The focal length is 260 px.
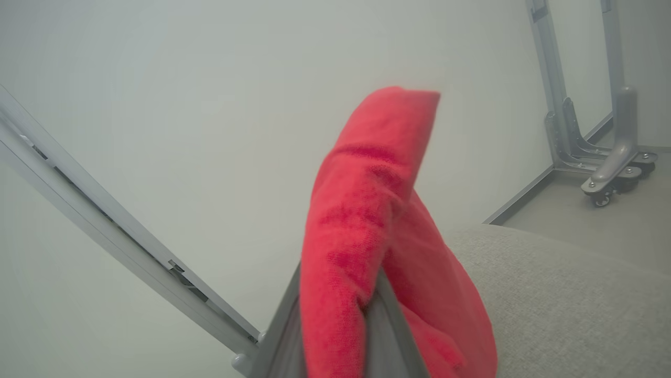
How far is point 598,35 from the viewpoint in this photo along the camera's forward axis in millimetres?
539

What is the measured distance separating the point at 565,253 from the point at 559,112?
0.627 metres

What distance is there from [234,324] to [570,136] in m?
1.005

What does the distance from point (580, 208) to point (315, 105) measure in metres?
0.721

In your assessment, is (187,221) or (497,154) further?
(497,154)

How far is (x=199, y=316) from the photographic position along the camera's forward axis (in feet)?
1.781

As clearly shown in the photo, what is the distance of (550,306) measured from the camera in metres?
0.208

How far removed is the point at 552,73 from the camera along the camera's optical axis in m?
0.636

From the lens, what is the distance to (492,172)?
67.7 centimetres

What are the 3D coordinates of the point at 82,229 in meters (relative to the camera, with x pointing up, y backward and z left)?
(-0.071, -0.440, 0.444)

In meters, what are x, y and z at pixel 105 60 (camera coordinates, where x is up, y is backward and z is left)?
(0.206, -0.400, 0.367)

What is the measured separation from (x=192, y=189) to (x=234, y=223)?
0.102m

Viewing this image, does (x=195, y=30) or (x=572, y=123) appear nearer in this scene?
(x=195, y=30)

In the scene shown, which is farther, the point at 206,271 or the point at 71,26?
the point at 206,271

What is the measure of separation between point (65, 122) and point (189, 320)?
16.97 inches

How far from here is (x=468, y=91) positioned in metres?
0.596

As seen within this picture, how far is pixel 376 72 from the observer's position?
527 millimetres

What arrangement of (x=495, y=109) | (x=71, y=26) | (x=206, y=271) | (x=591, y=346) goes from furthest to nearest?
(x=495, y=109)
(x=206, y=271)
(x=71, y=26)
(x=591, y=346)

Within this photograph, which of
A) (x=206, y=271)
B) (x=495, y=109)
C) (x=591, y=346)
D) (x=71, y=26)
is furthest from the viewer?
(x=495, y=109)

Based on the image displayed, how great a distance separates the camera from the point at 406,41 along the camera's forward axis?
1.728ft

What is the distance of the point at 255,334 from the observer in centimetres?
60.1

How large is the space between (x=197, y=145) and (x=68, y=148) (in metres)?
0.203

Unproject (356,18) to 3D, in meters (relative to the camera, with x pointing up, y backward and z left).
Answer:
(0.327, -0.489, -0.043)
